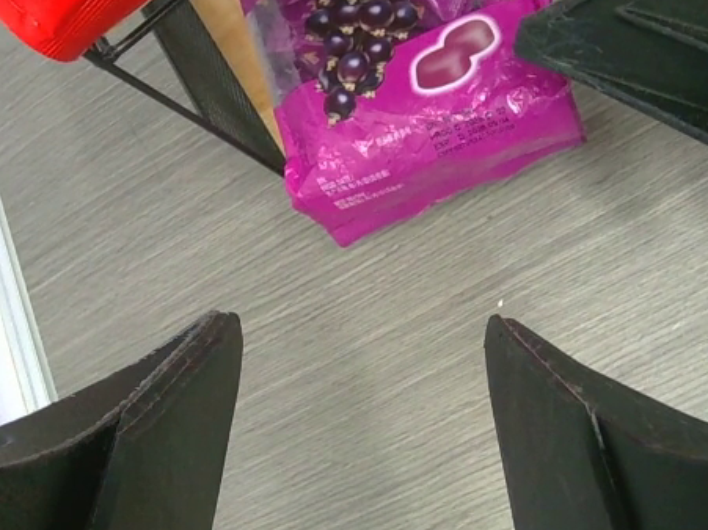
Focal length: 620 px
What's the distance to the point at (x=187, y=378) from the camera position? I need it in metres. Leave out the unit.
0.106
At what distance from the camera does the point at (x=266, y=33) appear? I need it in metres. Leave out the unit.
0.276
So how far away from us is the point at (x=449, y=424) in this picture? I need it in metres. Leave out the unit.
0.305
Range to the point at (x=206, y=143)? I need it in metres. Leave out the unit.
0.376
